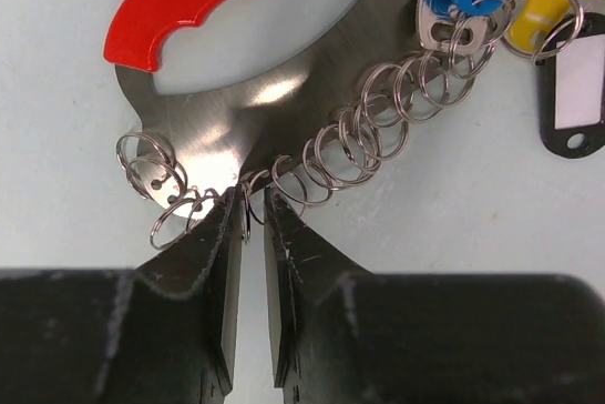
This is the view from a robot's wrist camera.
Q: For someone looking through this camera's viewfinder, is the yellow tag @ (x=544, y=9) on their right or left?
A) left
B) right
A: B
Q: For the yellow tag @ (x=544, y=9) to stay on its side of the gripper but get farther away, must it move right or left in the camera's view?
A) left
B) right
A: B
